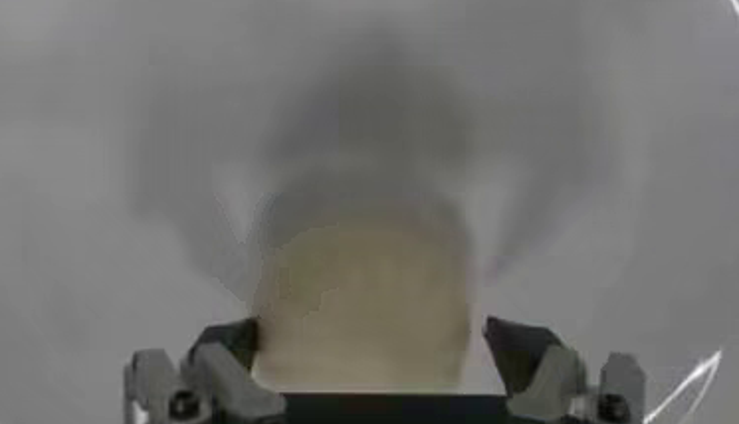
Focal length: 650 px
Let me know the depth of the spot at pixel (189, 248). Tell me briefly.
From the lens, the spot at pixel (189, 248) is about 9.3 in away.
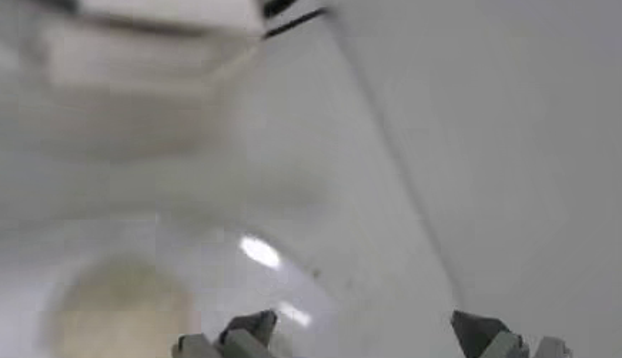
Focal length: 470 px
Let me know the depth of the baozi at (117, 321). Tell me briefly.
From the lens, the baozi at (117, 321) is about 12.0 in away.
